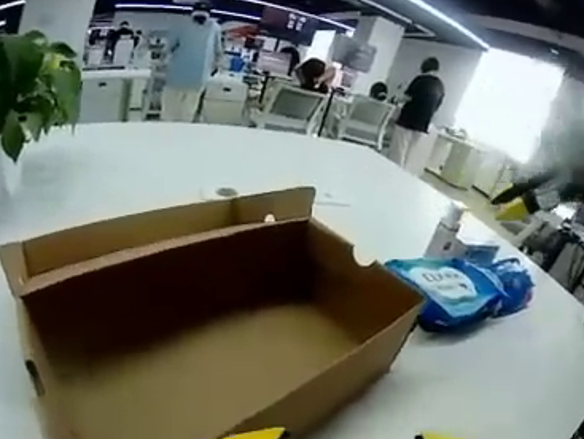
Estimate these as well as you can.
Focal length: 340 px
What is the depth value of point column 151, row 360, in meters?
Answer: Around 0.254 meters
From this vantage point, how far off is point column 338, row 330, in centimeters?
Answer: Around 33.4 centimeters
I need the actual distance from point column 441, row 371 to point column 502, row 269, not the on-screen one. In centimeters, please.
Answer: Around 24.4 centimeters
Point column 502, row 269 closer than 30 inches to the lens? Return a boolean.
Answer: True
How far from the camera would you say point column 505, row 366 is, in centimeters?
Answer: Around 32.4 centimeters
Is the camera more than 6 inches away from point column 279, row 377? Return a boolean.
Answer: True
